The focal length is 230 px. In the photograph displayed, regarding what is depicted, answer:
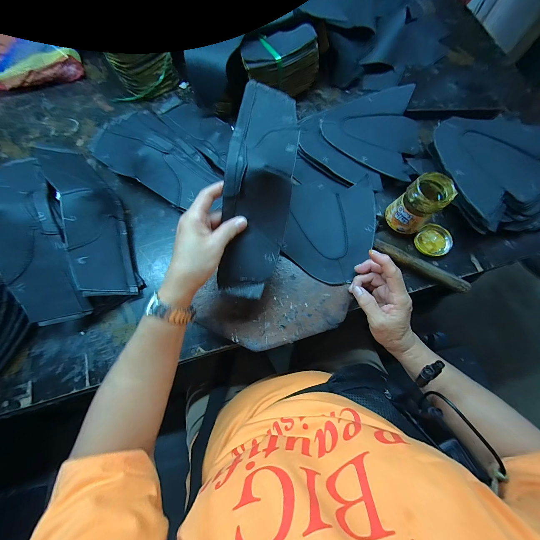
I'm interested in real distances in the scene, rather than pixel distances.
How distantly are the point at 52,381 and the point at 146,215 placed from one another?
0.30 meters

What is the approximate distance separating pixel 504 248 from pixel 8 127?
0.99 m

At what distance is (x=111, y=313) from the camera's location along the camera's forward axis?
1.263ft

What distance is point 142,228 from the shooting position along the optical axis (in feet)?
1.40

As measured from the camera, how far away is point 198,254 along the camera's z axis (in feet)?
0.85

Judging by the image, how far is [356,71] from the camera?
0.51 metres

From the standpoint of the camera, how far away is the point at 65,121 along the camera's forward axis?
48.8 centimetres

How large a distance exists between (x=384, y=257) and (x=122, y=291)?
39.7 cm

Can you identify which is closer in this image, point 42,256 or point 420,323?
point 42,256

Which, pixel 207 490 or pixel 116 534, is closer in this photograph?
pixel 116 534

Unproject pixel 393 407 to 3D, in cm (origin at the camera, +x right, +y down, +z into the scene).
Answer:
(17.4, 19.3, 32.6)

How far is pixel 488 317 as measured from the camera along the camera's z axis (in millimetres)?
1091

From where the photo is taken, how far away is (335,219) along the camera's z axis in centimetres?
40.7

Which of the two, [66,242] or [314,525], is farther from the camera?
[66,242]

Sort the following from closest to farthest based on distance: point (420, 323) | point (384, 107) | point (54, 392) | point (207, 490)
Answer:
point (207, 490) → point (54, 392) → point (384, 107) → point (420, 323)

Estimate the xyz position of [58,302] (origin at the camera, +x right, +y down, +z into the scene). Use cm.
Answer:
(-31.5, 4.9, 34.5)

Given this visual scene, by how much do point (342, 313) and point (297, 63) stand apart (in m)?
0.46

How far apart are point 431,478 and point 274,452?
13.3cm

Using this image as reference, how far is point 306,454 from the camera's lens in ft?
0.77

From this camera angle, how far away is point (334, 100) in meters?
0.51

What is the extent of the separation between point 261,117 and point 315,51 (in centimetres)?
24.5

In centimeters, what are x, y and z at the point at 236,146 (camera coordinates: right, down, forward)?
(-4.2, -15.1, 28.4)

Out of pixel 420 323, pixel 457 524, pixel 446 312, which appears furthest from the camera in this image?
pixel 446 312
